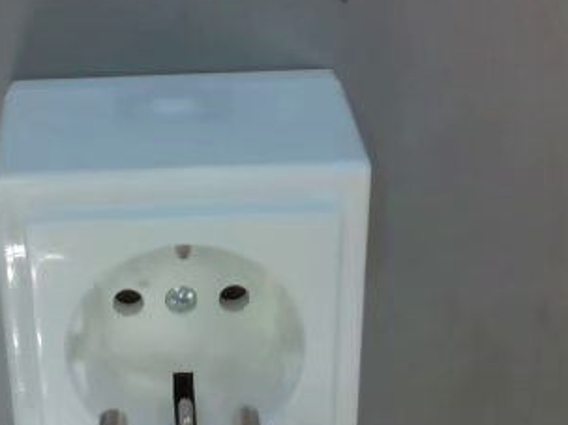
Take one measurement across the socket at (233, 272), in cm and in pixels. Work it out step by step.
Real span ~ 5.9 cm
Edge pixels: (0, 282), (362, 268)
Span in the image = sqrt((362 - 0)**2 + (282 - 268)**2) = 362 px
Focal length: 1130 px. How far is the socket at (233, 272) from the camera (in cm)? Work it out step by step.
Depth = focal length * real span / span in the image = 1130 * 5.9 / 362 = 18.4 cm
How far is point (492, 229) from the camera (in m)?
0.236
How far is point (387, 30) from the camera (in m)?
0.216
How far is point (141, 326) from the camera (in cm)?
20.2
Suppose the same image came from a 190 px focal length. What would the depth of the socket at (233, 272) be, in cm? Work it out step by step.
Depth = focal length * real span / span in the image = 190 * 5.9 / 362 = 3.1 cm
